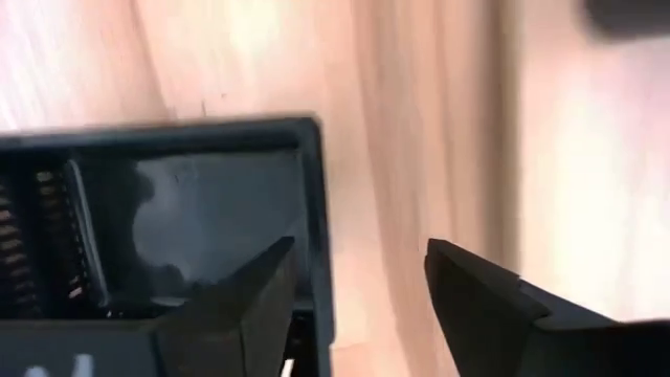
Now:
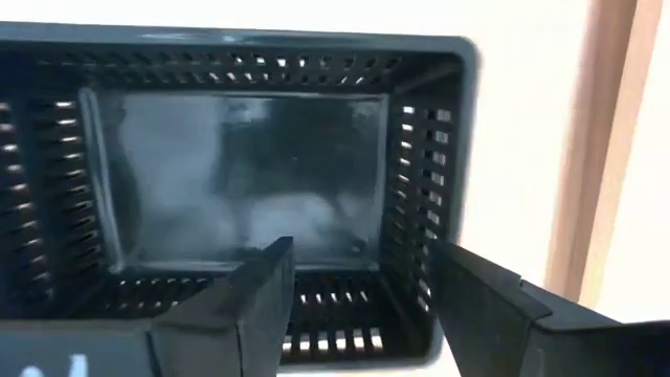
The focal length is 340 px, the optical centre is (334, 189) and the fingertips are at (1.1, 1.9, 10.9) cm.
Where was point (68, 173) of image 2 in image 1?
[61, 228]
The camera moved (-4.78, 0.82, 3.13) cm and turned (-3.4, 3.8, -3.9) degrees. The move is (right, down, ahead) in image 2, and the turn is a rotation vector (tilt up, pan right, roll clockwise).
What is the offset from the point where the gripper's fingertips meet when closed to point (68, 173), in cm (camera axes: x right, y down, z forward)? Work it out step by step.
Match in image 1: (61, 228)
Lens distortion: small
Without the rotation = (61, 228) rotated by (3.4, -3.8, 3.9) degrees = (21, 189)
Parallax in x = 21 - 68 = -47 px
Pixels from centre = 21 - 334 = -313 px
Depth = (focal length · move right - pixels from centre · move ahead) / parallax = (340 · (-4.78) - (-313) · 3.13) / (-47) = (-1625.2 - (-979.69)) / (-47) = -645.51 / (-47) = 13.7 cm
Right of the camera = (x - centre x) · depth / focal length = (68 - 334) · 13.7 / 340 = -10.7 cm
Down from the camera = (y - centre y) · depth / focal length = (173 - 189) · 13.7 / 340 = -0.6 cm
Offset = (right, down, depth) - fingertips = (-10.7, -0.6, 13.7) - (1.1, 1.9, 10.9) = (-11.8, -2.5, 2.8) cm
If I closed now, would that point be between the fingertips? no
